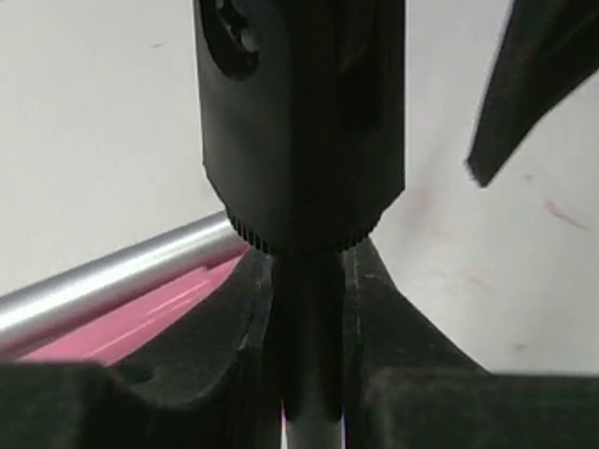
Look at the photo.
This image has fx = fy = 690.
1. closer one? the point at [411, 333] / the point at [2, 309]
point at [411, 333]
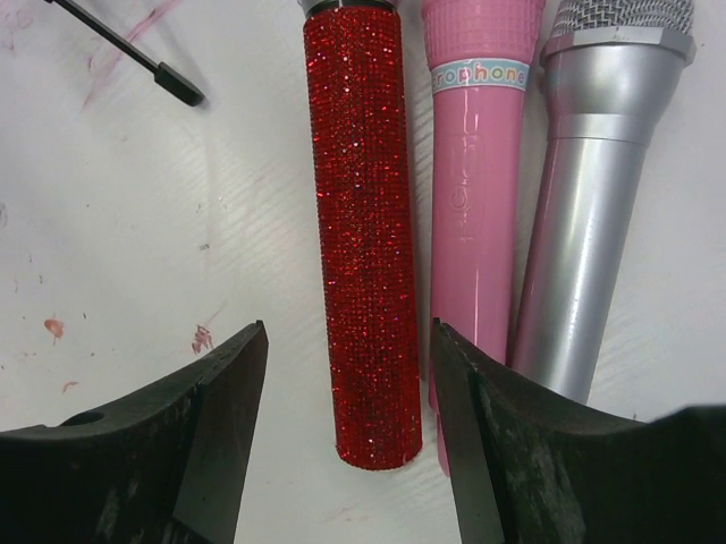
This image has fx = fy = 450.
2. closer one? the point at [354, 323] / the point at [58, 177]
point at [354, 323]
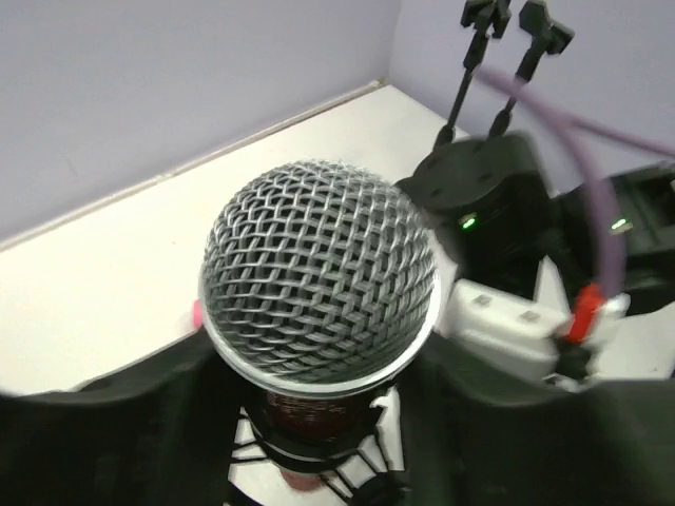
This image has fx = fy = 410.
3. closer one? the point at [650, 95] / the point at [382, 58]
point at [650, 95]
